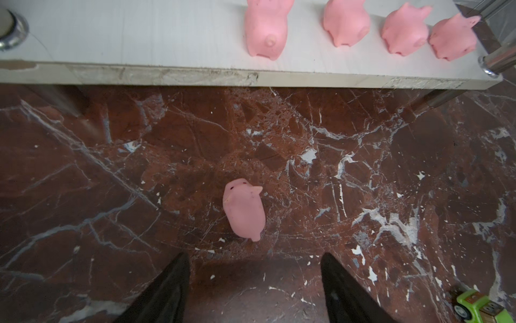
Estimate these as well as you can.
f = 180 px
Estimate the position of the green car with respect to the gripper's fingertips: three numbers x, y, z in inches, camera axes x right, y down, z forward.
(8.1, 3.3, 3.2)
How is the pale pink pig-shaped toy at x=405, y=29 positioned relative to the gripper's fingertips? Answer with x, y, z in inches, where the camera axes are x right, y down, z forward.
(5.5, -6.5, 2.9)
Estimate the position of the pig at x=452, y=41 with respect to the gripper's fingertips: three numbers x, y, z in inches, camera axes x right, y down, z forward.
(8.1, -6.6, 3.8)
